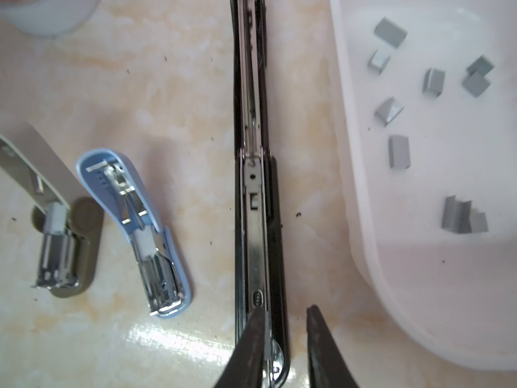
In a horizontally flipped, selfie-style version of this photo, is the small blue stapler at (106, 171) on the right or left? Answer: Right
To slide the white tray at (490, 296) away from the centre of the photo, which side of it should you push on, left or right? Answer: Left
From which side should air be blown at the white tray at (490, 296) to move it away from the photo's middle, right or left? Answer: Left
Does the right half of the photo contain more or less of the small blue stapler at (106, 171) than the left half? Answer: Less
